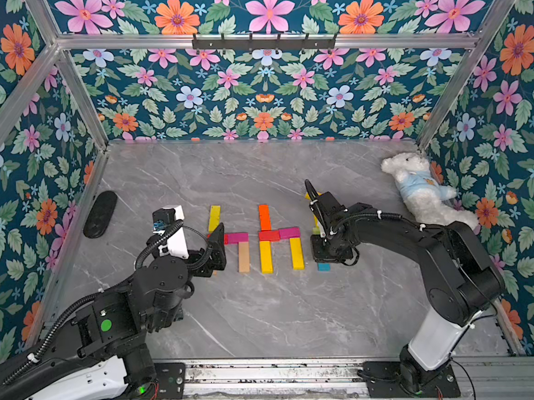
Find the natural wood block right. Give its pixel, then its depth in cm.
(244, 247), 95.3 cm
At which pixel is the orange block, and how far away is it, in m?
(264, 214), 1.026 m
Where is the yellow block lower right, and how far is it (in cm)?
(265, 247), 95.2 cm
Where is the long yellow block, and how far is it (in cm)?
(215, 213), 102.5 cm
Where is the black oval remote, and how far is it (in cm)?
(97, 221), 98.0 cm
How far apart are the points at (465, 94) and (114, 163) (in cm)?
116.8
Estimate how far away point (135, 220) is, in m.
1.025
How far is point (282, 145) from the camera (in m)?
1.220
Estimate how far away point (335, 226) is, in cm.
70.8
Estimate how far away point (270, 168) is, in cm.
114.7
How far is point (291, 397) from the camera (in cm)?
72.9
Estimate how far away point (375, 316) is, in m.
0.845
